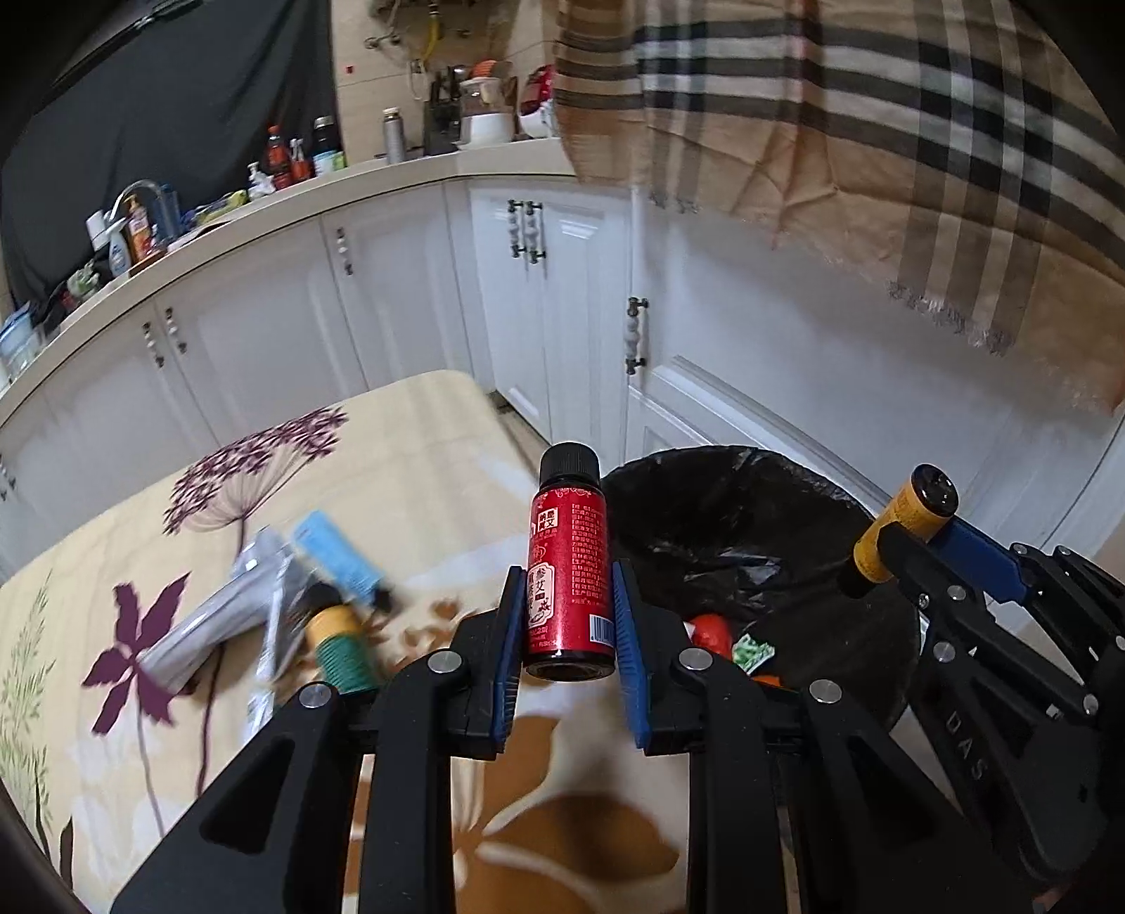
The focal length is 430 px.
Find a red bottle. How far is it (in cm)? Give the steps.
Location: (568, 553)
Endpoints: (528, 561), (608, 561)
Apparent size = 608 - 528 = 80 px
Real size ≈ 2.1 cm
Depth = focal length × real size / apparent size = 430 × 2.1 / 80 = 11.3 cm
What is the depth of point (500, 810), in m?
0.111
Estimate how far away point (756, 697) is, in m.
0.065
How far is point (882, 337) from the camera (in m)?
0.290
